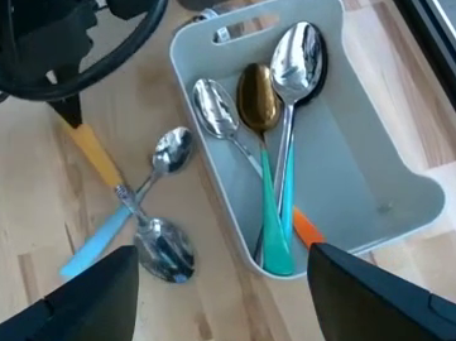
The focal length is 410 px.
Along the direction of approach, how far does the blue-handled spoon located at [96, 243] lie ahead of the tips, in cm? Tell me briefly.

20.9 centimetres or so.

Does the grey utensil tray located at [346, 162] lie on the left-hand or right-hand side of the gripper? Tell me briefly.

My answer: right.

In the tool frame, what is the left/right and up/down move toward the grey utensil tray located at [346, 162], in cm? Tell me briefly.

Move 11.9 centimetres right and 4.0 centimetres down.

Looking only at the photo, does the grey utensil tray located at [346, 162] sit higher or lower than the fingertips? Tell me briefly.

In the photo, the grey utensil tray located at [346, 162] appears higher than the fingertips.

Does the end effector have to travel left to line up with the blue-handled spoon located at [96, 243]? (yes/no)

yes

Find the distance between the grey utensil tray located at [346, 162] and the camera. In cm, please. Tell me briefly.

35.1 centimetres from the camera.

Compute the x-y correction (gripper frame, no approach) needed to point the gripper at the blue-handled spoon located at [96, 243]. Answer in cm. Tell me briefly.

Go 9.1 centimetres left and 9.9 centimetres down.

